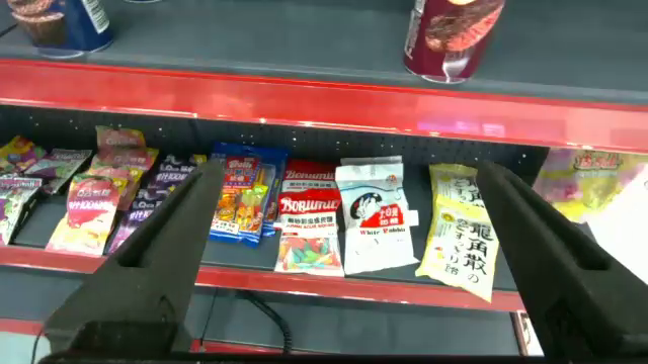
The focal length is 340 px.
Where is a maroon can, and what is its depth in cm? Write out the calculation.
Position in the image: (451, 35)
Edges: (406, 42), (487, 42)
Apparent size = 487 - 406 = 81 px
True size ≈ 6.1 cm
Distance from the camera = focal length · true size / apparent size = 340 · 6.1 / 81 = 25.6 cm
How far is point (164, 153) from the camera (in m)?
0.795
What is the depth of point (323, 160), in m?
0.789
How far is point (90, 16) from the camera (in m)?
0.288
